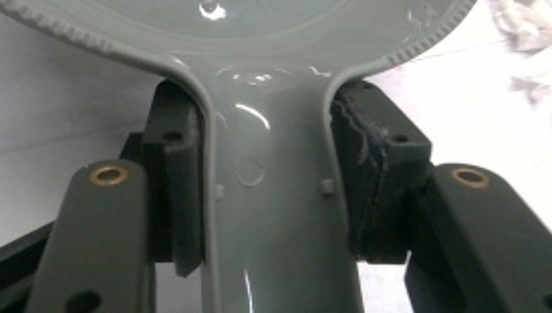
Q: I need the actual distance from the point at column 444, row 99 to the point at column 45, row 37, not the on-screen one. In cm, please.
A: ~15.6cm
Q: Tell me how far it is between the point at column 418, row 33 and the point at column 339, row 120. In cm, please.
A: ~3.8cm
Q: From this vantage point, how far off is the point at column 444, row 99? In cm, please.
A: ~19.0cm
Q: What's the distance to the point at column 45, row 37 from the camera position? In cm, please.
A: ~13.3cm
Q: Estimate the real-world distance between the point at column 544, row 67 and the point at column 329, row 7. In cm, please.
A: ~14.4cm
